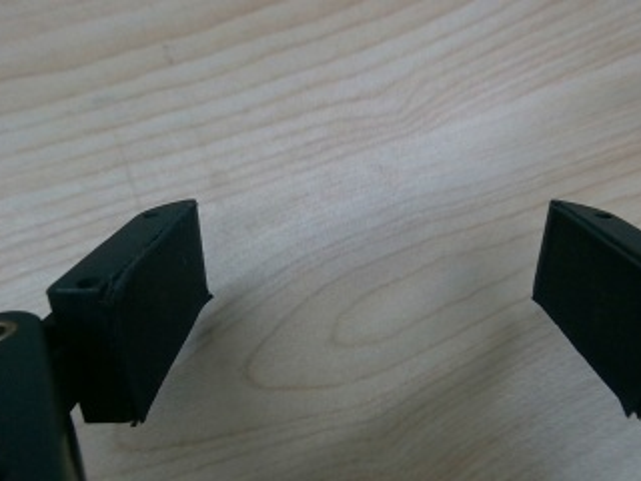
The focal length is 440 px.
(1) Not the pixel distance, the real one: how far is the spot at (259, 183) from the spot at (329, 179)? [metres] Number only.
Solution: 0.02
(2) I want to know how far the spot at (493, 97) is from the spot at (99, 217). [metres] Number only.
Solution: 0.12
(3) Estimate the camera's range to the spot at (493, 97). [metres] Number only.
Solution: 0.13
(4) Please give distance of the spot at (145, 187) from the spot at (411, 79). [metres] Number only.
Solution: 0.09
